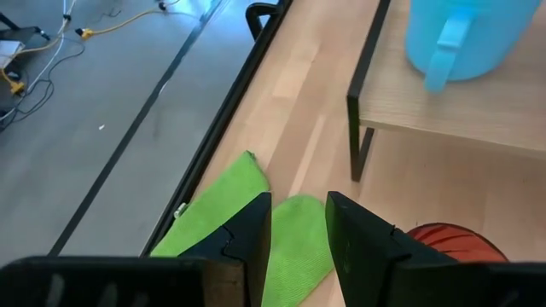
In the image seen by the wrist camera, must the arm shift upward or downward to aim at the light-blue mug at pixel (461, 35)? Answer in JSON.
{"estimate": "up"}
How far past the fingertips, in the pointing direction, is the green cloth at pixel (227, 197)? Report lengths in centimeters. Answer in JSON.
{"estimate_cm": 26.2}
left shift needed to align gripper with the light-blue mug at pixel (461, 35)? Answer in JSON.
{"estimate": false}
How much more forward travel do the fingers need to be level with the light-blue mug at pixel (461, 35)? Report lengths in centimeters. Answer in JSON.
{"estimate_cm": 9.6}
